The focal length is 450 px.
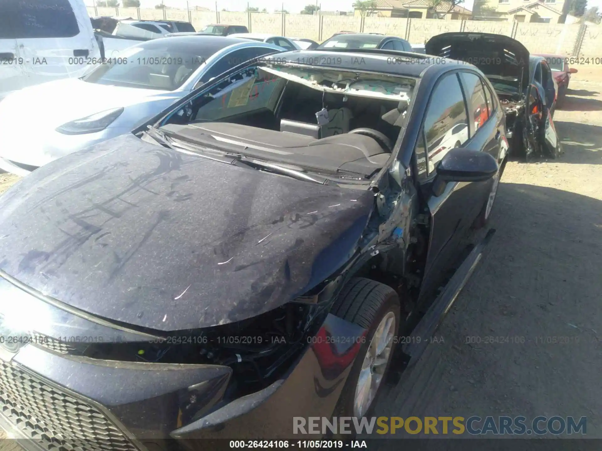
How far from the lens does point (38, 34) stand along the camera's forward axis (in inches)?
261

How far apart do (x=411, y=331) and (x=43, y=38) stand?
6.95 meters

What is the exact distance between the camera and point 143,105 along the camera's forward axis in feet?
16.0

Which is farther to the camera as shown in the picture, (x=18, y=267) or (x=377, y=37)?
(x=377, y=37)

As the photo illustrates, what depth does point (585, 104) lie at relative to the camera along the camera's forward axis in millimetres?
12617

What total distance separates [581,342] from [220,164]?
8.85 feet

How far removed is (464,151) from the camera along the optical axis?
2.53 m

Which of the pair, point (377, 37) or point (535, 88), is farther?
point (377, 37)

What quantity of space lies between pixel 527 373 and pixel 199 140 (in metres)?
2.50

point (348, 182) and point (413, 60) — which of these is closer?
point (348, 182)

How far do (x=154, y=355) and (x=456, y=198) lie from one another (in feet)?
7.28

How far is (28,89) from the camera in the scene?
18.0ft

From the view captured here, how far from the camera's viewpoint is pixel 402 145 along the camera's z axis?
2.41m

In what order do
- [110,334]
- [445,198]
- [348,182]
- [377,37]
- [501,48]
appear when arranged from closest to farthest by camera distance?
[110,334] < [348,182] < [445,198] < [501,48] < [377,37]

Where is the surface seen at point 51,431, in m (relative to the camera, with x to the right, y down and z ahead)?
(-0.94, 0.78, 1.68)

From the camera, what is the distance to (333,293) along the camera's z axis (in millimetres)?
1872

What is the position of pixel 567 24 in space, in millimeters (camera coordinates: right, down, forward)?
(15459, -11678, 25828)

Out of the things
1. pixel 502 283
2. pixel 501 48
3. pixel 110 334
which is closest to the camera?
pixel 110 334

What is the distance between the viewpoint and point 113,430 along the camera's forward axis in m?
1.52

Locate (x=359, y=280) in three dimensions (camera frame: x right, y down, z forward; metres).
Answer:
(0.28, 0.26, 2.12)

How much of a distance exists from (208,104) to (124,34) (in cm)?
1044

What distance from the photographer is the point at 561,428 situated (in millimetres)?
2426

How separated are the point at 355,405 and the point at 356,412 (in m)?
0.06
